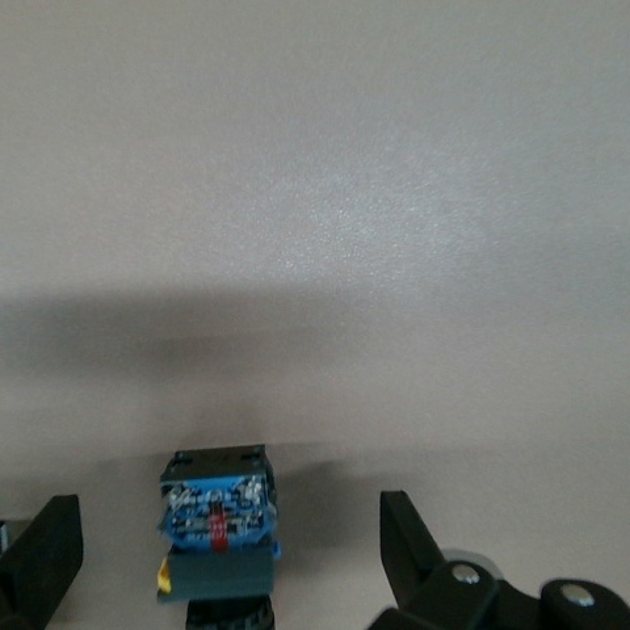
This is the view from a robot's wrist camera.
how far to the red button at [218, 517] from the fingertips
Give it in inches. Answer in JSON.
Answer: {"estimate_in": 0.6}
